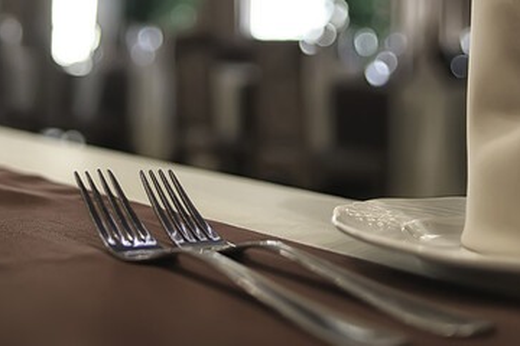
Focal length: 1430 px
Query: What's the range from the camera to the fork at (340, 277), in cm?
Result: roughly 67.7 centimeters
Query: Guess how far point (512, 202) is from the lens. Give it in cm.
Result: roughly 71.6 centimeters
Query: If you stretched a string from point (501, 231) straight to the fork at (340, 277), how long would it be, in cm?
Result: roughly 9.9 centimeters
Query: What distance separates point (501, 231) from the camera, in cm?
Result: roughly 72.1 centimeters
